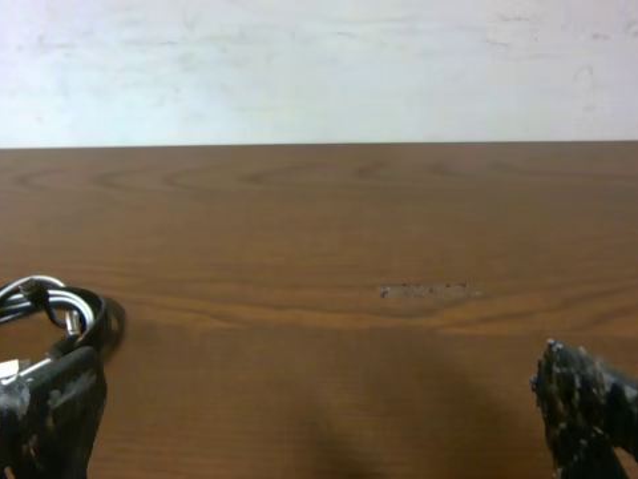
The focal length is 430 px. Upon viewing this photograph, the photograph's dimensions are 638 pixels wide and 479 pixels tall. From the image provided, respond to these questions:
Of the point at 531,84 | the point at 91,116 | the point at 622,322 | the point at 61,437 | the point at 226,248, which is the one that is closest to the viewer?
the point at 61,437

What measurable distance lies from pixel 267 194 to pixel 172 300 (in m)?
0.182

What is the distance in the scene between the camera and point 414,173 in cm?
51.8

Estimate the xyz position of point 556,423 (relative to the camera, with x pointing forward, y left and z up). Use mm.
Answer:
(89, -49, -38)

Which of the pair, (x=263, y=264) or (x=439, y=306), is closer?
(x=439, y=306)

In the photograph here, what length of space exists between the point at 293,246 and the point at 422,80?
29.9 centimetres

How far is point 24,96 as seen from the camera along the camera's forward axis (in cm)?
60.0

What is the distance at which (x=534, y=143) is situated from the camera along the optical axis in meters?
0.573

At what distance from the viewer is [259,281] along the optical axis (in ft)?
1.205

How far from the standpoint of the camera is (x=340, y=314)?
33.2 cm

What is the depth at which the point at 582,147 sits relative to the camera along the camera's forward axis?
55.9cm

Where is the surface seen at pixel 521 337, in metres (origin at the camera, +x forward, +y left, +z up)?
(0.306, -0.143, -0.069)

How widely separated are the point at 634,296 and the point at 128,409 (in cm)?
37.5

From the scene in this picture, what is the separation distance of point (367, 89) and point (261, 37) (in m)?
0.150

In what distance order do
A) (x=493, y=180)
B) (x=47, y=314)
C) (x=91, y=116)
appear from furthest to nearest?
(x=91, y=116), (x=493, y=180), (x=47, y=314)

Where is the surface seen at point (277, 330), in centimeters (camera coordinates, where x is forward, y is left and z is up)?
(32.0, 3.1, -6.8)

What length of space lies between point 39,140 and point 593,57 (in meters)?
0.767

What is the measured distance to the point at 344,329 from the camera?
0.319m

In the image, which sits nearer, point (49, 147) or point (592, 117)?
point (592, 117)

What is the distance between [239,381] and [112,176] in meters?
0.383

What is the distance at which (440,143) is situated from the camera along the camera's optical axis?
0.588 metres

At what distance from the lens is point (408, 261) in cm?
38.1
